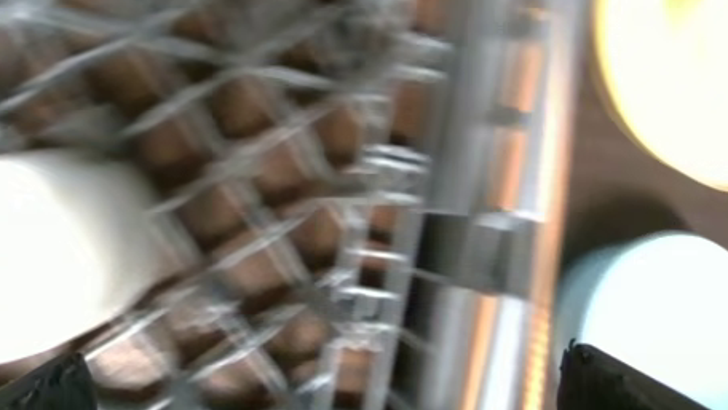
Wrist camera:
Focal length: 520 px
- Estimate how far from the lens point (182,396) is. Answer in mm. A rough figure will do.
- approximately 241 mm
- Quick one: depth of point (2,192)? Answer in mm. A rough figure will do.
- approximately 139 mm
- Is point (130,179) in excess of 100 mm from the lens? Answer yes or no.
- yes
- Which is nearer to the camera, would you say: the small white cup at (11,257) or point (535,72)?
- the small white cup at (11,257)
